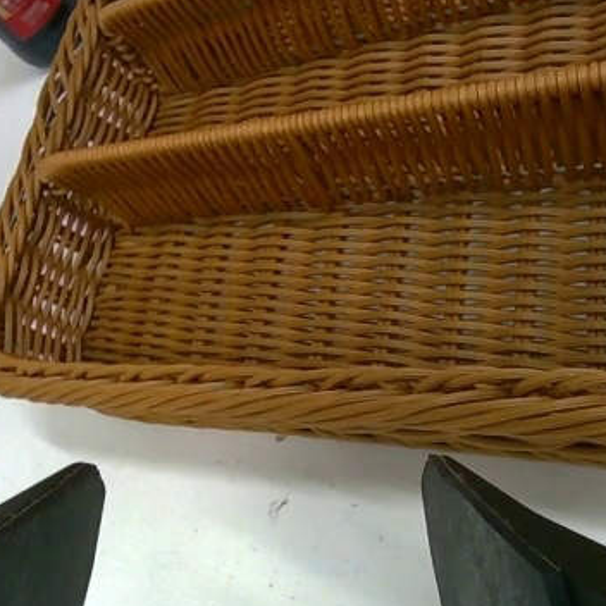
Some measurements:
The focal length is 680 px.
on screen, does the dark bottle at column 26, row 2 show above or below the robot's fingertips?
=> Above.
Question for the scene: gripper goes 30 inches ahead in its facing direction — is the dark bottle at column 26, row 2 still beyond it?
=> No.
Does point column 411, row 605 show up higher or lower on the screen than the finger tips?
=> Lower.
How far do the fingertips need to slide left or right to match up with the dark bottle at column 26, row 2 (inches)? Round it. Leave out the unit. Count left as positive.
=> +6
